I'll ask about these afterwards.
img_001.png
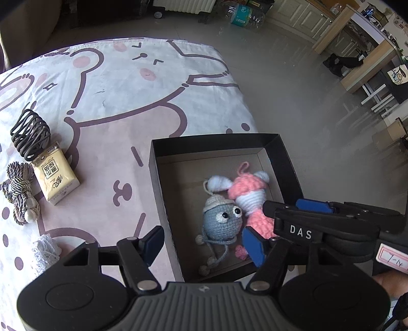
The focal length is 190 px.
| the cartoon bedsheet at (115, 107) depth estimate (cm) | 29 |
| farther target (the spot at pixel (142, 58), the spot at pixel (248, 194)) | spot at pixel (142, 58) |
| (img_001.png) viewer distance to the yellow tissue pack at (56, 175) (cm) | 20 |
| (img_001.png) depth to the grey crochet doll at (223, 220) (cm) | 22 |
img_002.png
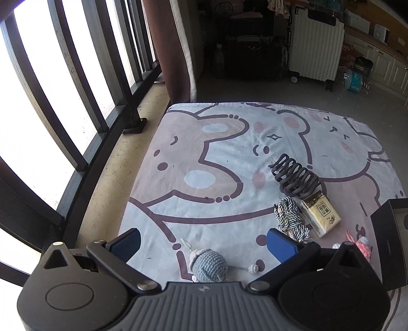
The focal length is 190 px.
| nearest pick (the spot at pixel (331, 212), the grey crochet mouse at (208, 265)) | grey crochet mouse at (208, 265) |
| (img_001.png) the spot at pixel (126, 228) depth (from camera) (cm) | 24 |
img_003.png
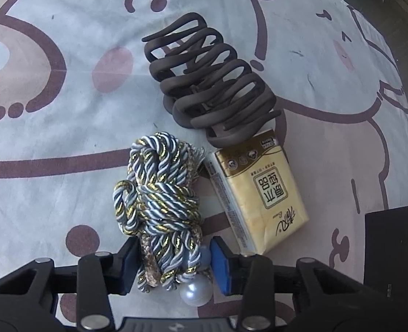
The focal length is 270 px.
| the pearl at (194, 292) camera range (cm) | 14 |
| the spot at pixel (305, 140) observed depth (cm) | 24 |
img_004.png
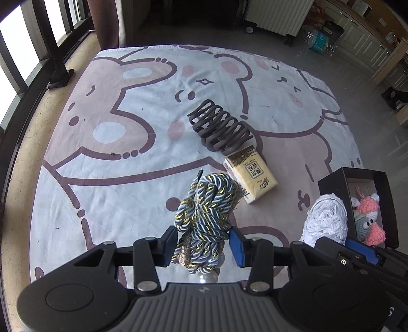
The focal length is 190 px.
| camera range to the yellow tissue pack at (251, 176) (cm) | 27 |
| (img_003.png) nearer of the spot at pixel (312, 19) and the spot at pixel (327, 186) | spot at pixel (327, 186) |
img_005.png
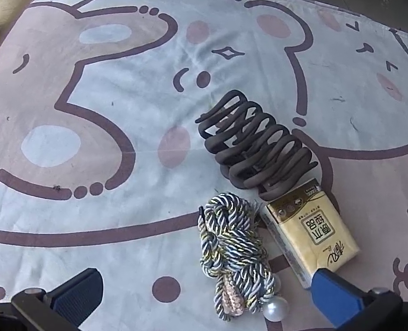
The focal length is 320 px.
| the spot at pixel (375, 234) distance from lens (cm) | 27 |
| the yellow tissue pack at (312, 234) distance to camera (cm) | 23 |
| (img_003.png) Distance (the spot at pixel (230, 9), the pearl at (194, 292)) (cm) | 27 |
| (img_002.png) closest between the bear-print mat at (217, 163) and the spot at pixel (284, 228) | spot at pixel (284, 228) |
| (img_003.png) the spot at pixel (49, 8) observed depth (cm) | 19 |
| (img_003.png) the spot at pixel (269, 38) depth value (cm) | 26 |
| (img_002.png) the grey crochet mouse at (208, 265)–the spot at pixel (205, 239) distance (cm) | 7 |
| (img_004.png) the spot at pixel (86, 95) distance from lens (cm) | 32 |
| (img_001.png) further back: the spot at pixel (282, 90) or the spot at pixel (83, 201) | spot at pixel (282, 90) |
